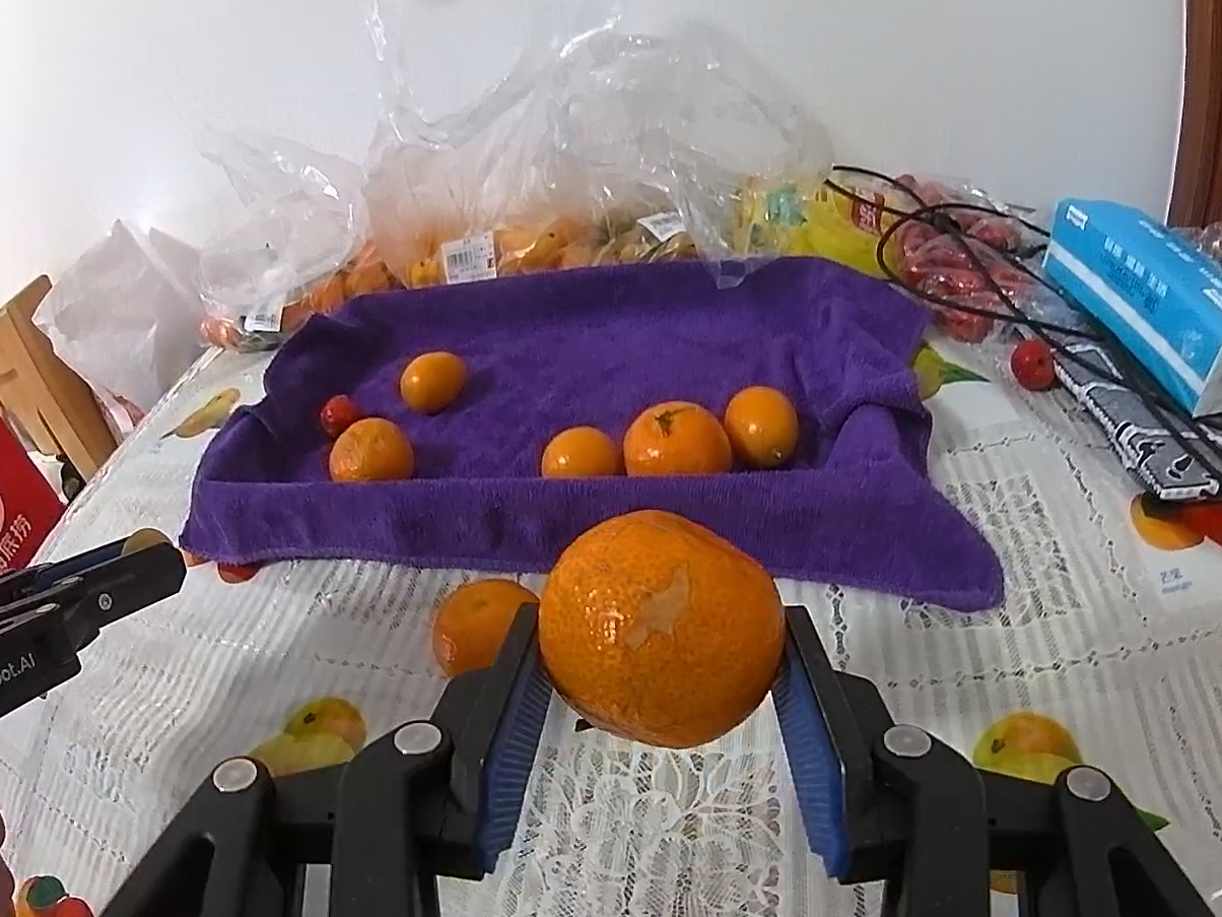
<question>Someone says the blue tissue pack is farther from the camera than the large orange mandarin at (659, 623). Are they right?</question>
<answer>yes</answer>
<question>If you slide a card upward over the picture from the bottom, which of the blue tissue pack or the large orange mandarin at (659, 623) disappears sooner?</question>
<answer>the large orange mandarin</answer>
<question>Supposing the image were spun a quarter turn twice, would the large orange mandarin at (659, 623) lie to the left or right of the blue tissue pack?</question>
<answer>right</answer>
<question>Suppose each object is pasted where the other one was. Is the blue tissue pack now to the left or right of the large orange mandarin at (659, 623)?</question>
<answer>left</answer>
<question>Which of the large orange mandarin at (659, 623) or the blue tissue pack would a wiper moving upward from the image's bottom border reach sooner?</question>
<answer>the large orange mandarin</answer>
